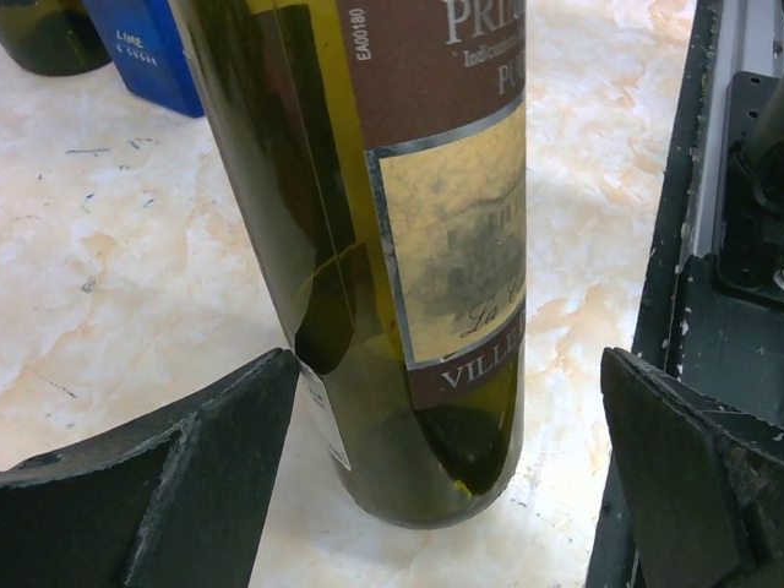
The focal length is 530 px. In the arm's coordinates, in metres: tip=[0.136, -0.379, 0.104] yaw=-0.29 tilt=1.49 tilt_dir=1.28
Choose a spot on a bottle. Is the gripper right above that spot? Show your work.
Bottle: at (363, 91)
Spot straight below the gripper: (445, 362)
Gap right in the image ≈ -0.016 m
Gap up in the image ≈ 0.012 m
Image right, in the arm's axes = (cos(yaw), sin(yaw)) = (cos(-0.29), sin(-0.29)) = (0.958, -0.286)
Image up, in the arm's axes = (-sin(yaw), cos(yaw)) = (0.286, 0.958)
Move = gap right × image right + gap up × image up = -0.016 × (0.958, -0.286) + 0.012 × (0.286, 0.958) = (-0.012, 0.016) m
Goal = tip + move = (0.136, -0.379) + (-0.012, 0.016) = (0.124, -0.363) m
Distance to move = √((-0.012)² + 0.016²) = 0.02000 m
Lined up (within 0.02 m)? 0.02000 ≥ 0.02, so no
